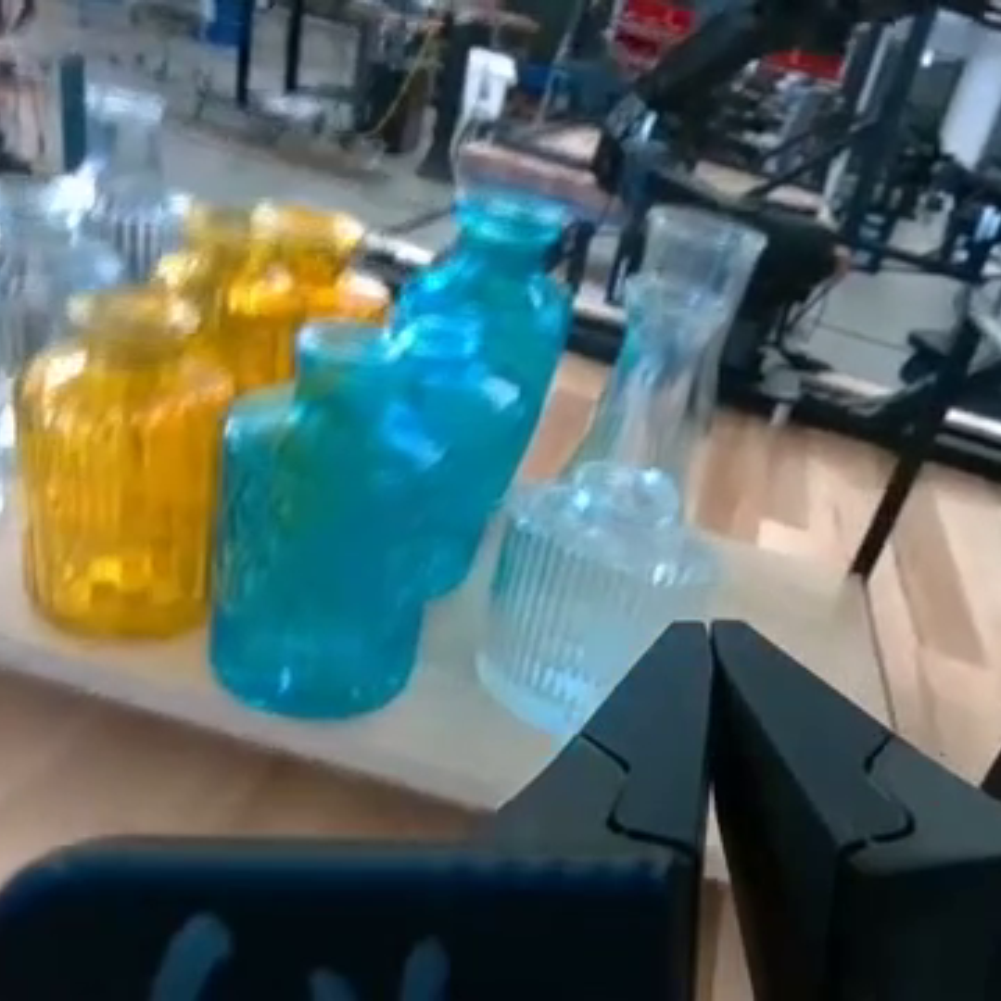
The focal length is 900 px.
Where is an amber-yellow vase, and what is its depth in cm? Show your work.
Pixel: (123, 399)
Endpoints: (125, 290), (125, 635)
Size in pixels = 635 − 290 = 345 px
Real size ≈ 10.3 cm
Distance = focal length × real size ÷ size in pixels = 900 × 10.3 ÷ 345 = 26.9 cm
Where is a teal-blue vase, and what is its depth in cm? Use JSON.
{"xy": [335, 471], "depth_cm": 23.5}
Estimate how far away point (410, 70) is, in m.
4.563
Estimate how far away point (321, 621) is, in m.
0.253
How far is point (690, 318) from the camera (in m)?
0.302
